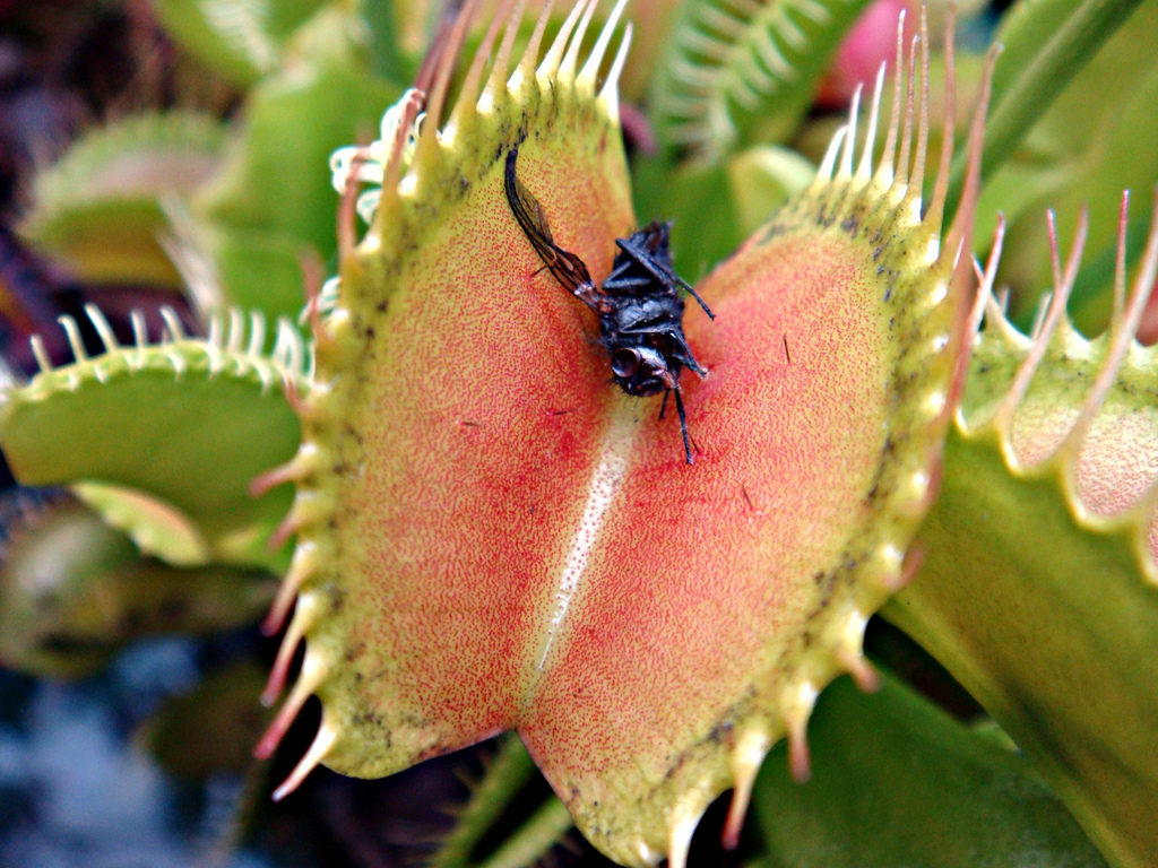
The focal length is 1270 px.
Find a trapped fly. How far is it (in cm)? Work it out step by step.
Position in the image: (623, 302)
Edges: (510, 152), (692, 462)
Size in pixels = √((692 - 510)² + (462 - 152)²) = 359 px
Actual size ≈ 1.1 cm
Distance from the camera = focal length × actual size / size in pixels = 1270 × 1.1 / 359 = 3.9 cm
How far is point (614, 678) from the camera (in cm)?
3.5
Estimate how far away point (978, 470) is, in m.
0.034
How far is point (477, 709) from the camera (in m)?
0.036
